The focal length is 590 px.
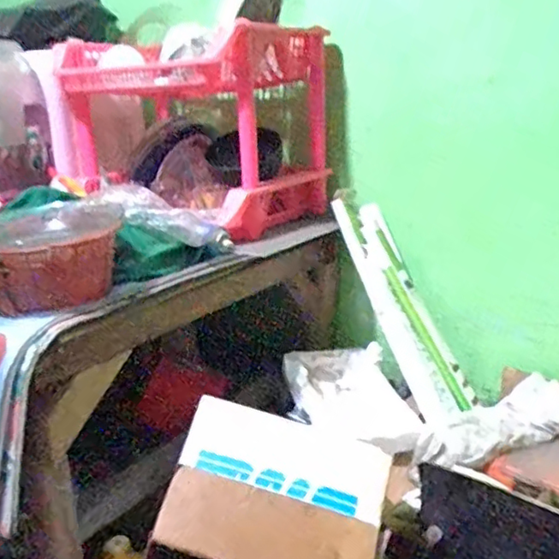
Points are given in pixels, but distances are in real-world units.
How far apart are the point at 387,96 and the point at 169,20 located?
1.452 feet

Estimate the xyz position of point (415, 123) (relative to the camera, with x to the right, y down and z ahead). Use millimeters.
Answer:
(256, -293, 1111)

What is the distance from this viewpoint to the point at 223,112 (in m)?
1.28

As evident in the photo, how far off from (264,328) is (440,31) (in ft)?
2.02

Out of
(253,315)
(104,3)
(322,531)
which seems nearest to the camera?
(322,531)

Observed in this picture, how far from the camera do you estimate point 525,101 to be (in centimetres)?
102.3

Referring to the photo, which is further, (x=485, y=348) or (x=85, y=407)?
(x=485, y=348)

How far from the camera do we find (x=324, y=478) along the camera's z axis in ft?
2.52

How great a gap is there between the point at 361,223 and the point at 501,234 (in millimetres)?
252

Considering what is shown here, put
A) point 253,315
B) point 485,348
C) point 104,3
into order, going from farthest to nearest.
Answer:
point 104,3 > point 485,348 > point 253,315

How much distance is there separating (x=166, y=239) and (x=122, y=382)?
21.2 centimetres

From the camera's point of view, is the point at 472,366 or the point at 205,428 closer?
the point at 205,428

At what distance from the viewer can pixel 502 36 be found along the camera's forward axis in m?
1.01

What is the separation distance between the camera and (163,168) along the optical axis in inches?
45.18

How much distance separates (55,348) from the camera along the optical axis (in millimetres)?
702

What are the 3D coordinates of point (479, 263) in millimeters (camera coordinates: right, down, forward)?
(373, -30, 1103)

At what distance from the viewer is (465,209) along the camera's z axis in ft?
3.61

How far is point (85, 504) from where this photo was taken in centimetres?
84.9

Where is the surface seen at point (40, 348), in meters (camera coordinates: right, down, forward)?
(-0.278, 0.081, 0.692)

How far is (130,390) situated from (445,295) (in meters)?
0.62

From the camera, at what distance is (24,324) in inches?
29.33

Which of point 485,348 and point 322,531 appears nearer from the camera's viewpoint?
point 322,531

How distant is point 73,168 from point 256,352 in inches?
21.27
